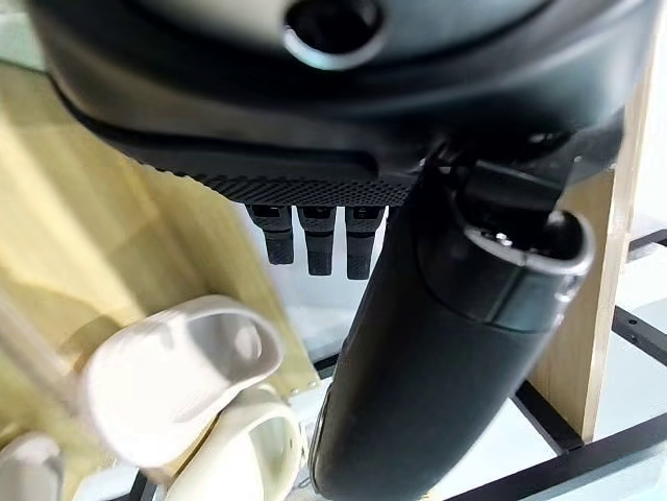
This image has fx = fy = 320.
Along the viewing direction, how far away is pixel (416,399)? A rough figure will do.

8 centimeters.

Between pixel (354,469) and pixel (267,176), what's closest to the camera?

Pixel (267,176).

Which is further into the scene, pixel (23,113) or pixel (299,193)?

Pixel (23,113).

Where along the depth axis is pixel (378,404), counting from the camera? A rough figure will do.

8 centimeters.

